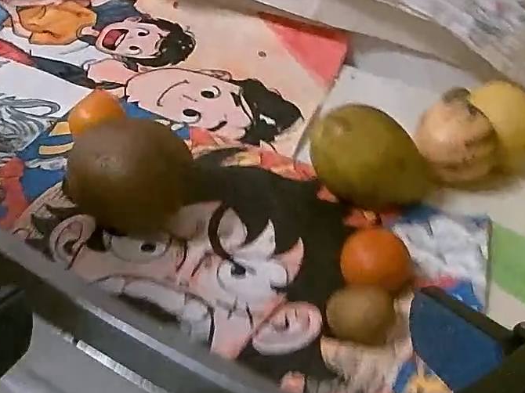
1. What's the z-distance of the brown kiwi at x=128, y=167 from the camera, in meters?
0.267 m
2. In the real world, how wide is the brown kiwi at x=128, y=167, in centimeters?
6.0 cm
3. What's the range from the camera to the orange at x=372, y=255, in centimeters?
26.1 cm
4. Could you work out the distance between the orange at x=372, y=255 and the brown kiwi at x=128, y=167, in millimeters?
119 mm
